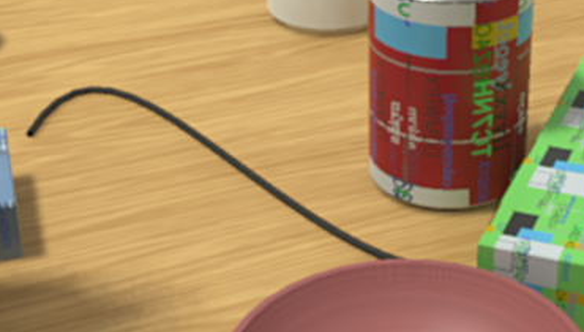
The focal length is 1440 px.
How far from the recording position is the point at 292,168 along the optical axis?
691 mm

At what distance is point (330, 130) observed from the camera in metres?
0.722

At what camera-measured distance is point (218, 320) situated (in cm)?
59.0

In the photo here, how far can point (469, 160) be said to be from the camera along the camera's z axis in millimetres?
635

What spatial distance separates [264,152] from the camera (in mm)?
705

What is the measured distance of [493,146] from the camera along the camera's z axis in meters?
0.636

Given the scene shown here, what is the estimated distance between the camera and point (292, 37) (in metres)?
0.817

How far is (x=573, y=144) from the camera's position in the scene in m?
0.625
